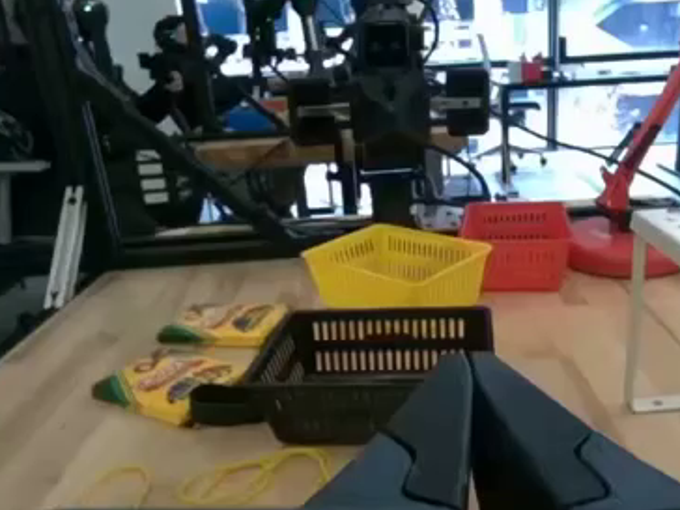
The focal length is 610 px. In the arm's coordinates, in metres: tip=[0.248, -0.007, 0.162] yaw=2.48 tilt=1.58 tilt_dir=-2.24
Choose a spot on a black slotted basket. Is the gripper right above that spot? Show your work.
Black slotted basket: at (342, 363)
Where the gripper would land: below the picture
Offset right in the picture ~ -0.086 m
Offset up in the picture ~ 0.326 m
Picture right, in the arm's axes = (cos(yaw), sin(yaw)) = (cos(2.48), sin(2.48)) = (-0.789, 0.614)
Picture up, in the arm's axes = (-sin(yaw), cos(yaw)) = (-0.614, -0.789)
Move = offset right * picture right + offset up * picture up = -0.086 * (-0.789, 0.614) + 0.326 * (-0.614, -0.789) = (-0.132, -0.310) m
Target = tip + move = (0.248, -0.007) + (-0.132, -0.310) = (0.116, -0.317) m
Distance to move = sqrt((-0.132)**2 + (-0.310)**2) = 0.337 m
Lined up (within 0.02 m)? 0.337 >= 0.02, so no
